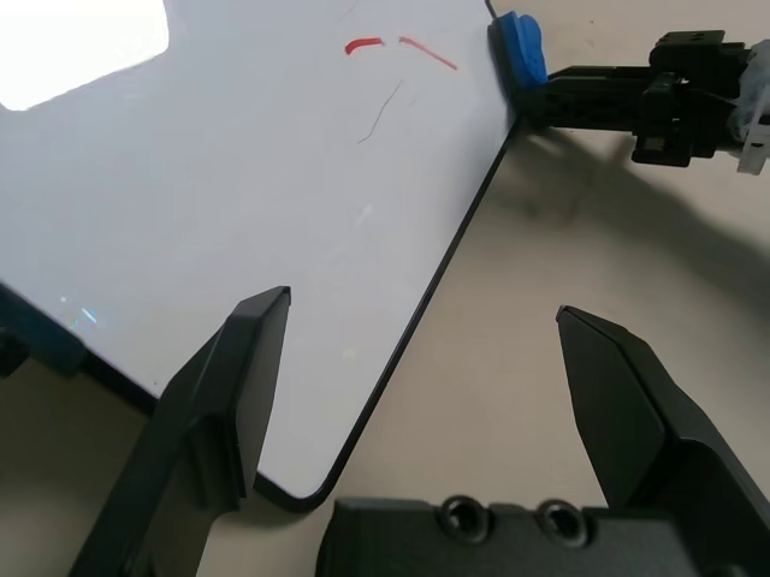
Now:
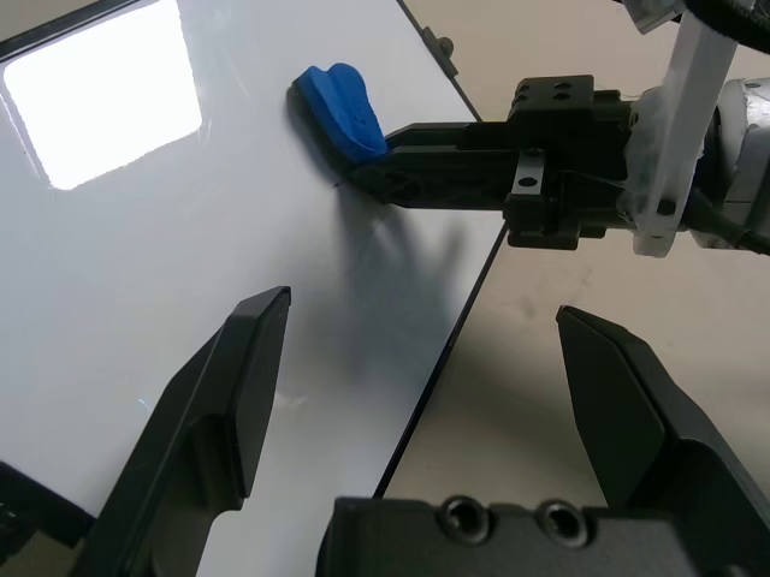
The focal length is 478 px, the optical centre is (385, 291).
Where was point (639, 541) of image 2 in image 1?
on the gripper
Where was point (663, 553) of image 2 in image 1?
on the gripper
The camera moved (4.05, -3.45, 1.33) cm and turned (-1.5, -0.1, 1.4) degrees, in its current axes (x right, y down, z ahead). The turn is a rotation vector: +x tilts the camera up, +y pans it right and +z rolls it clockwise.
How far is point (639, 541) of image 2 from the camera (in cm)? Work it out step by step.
Match in image 1: it moves with the camera, so can't triangulate
Estimated depth ~ 5.7 cm
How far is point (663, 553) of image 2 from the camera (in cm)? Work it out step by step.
Match in image 1: it moves with the camera, so can't triangulate
Estimated depth ~ 5.5 cm
